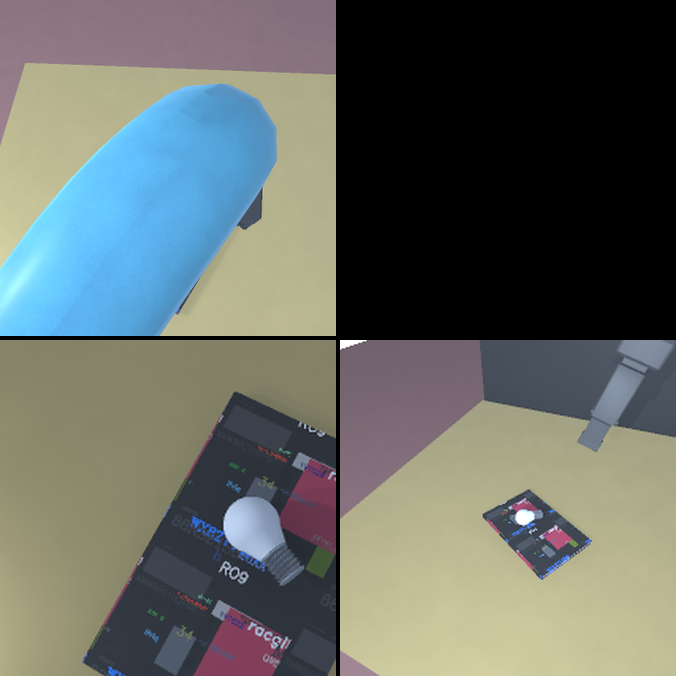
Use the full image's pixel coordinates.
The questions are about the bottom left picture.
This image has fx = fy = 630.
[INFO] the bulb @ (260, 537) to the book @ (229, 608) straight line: 4.9 centimeters
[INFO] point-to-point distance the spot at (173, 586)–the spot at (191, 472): 6.8 centimeters
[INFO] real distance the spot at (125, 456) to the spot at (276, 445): 9.5 centimeters
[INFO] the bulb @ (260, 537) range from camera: 32.5 centimeters
